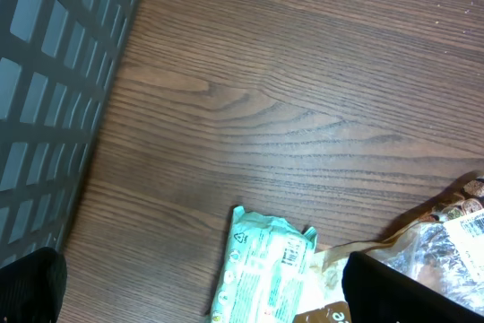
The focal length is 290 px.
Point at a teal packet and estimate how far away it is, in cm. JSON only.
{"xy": [269, 251], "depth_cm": 25.7}
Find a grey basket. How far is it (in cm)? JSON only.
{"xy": [16, 58], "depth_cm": 13.0}
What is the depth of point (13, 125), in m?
0.144
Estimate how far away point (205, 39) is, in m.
0.280
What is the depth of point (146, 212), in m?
0.288
